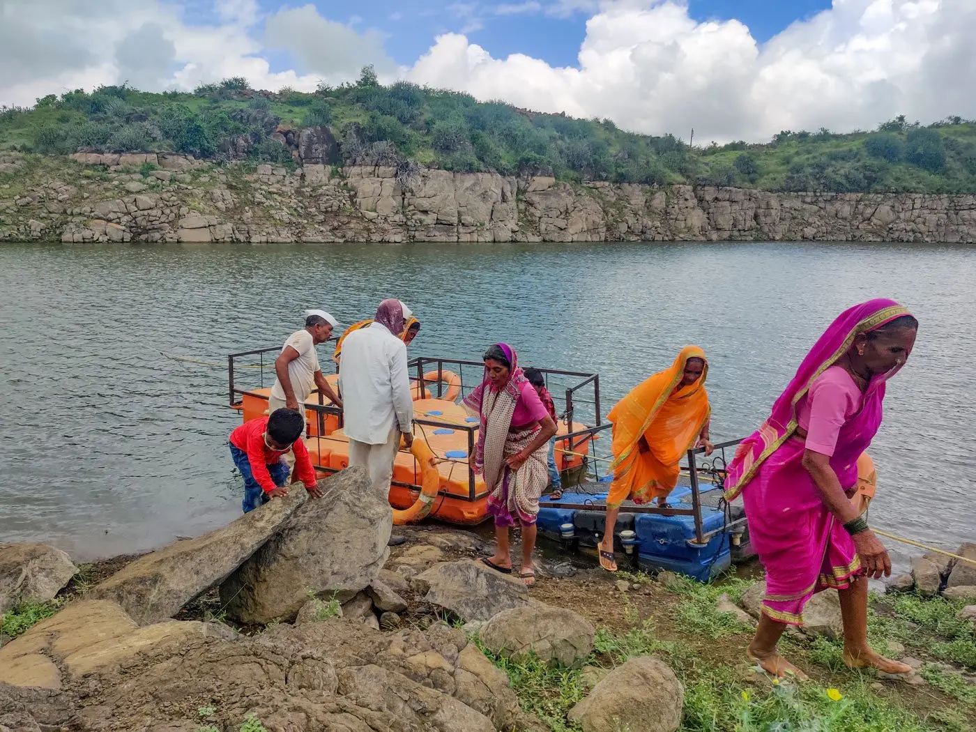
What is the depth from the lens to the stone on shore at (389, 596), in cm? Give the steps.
Edges: (369, 584), (403, 611)
Actual span parallel to the image plane: about 31.1 cm
Span in pixels = sqrt((403 - 369)^2 + (611 - 584)^2) = 43 px
Focal length: about 670 px
Depth = focal length * actual span / span in pixels = 670 * 31.1 / 43 = 484.6 cm
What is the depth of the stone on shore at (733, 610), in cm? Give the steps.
Edges: (720, 595), (753, 626)
Actual span parallel to the image plane: about 35.4 cm
Span in pixels = sqrt((753 - 720)^2 + (626 - 595)^2) = 45 px
Depth = focal length * actual span / span in pixels = 670 * 35.4 / 45 = 527.1 cm
